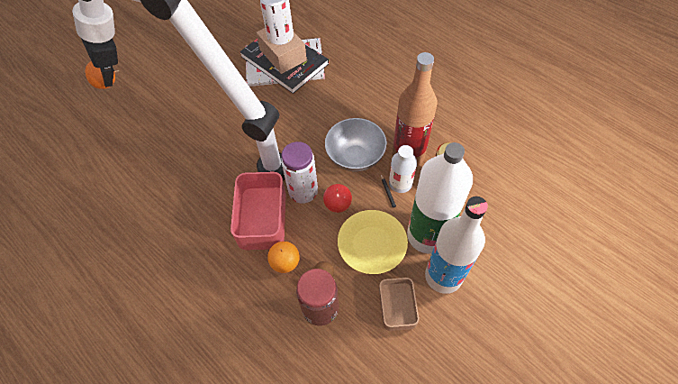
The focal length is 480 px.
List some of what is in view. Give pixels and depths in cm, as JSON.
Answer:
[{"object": "bottle", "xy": [438, 196], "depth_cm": 80.5}, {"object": "can", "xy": [276, 14], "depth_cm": 111.5}, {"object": "bowl", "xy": [356, 144], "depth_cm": 114.2}, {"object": "tray", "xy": [398, 304], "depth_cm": 95.1}]

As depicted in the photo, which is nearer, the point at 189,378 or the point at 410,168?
the point at 189,378

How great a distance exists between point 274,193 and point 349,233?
0.648 ft

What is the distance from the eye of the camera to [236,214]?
1013 mm

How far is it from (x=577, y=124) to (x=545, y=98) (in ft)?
0.332

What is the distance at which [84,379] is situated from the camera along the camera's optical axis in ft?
2.944

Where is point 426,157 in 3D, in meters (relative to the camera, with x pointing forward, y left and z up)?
(1.125, -0.203, 0.080)

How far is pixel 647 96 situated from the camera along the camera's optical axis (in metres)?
1.198

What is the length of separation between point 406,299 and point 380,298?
0.053 metres

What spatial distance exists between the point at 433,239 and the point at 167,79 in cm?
80.7

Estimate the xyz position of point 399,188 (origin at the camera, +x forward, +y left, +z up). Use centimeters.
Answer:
(106.5, -13.3, 0.7)

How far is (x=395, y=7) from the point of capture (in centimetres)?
138.0

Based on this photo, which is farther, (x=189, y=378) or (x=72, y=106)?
(x=72, y=106)

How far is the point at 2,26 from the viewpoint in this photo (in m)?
1.384

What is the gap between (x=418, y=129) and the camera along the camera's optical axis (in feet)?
3.238

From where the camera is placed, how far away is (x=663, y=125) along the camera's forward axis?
115.2 centimetres

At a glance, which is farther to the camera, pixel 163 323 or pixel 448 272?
pixel 163 323

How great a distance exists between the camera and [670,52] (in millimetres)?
1267
